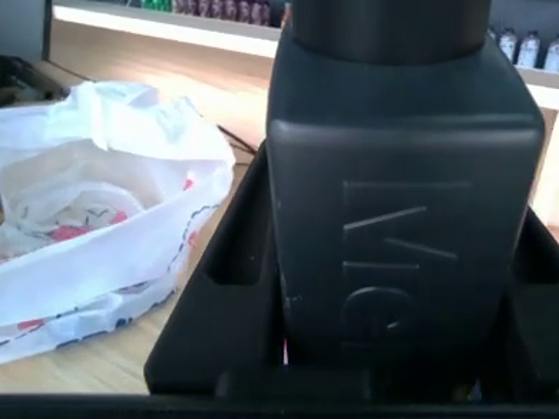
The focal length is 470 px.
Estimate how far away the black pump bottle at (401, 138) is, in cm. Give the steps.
Actual size: about 3.5 cm
Edge pixels: (268, 138), (542, 138)
Size in the image = 542 - 268 = 274 px
Depth = focal length * actual size / size in the image = 470 * 3.5 / 274 = 6.0 cm
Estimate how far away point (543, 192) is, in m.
0.492
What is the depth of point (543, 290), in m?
0.080
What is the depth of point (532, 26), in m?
1.860
